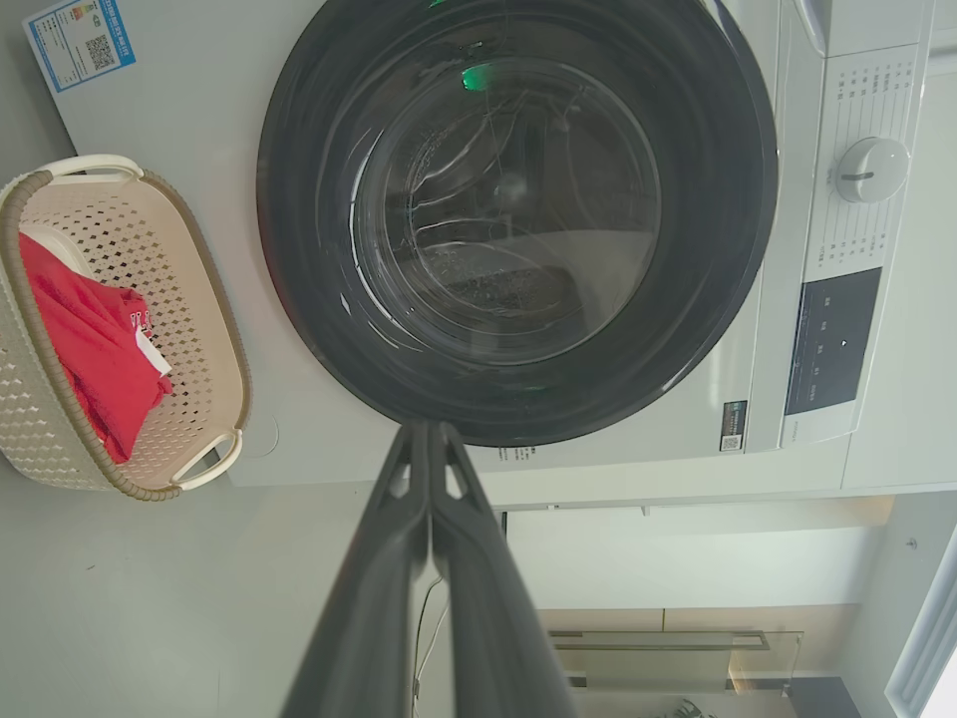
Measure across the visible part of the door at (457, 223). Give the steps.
Real span ≈ 47.3 cm
Edges: (258, 223), (772, 223)
Apparent span = 772 - 258 = 514 px
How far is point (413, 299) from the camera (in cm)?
54.1
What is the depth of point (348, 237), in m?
0.496
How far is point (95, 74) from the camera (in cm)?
45.4
